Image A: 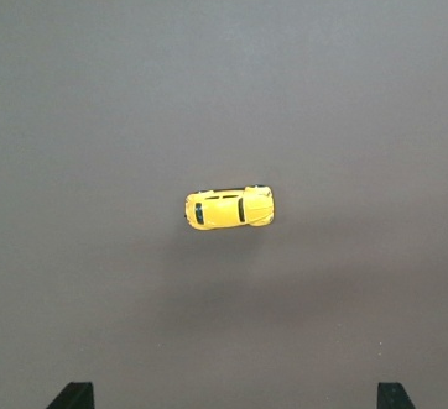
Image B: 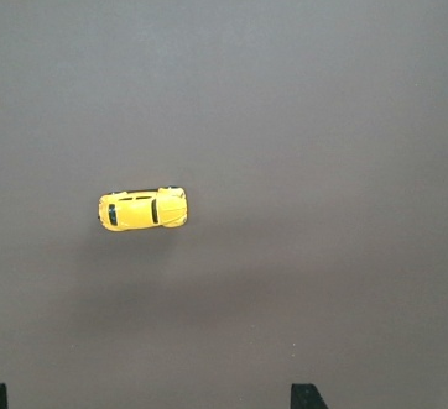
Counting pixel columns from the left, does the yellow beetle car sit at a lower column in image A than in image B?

no

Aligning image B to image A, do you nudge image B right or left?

right

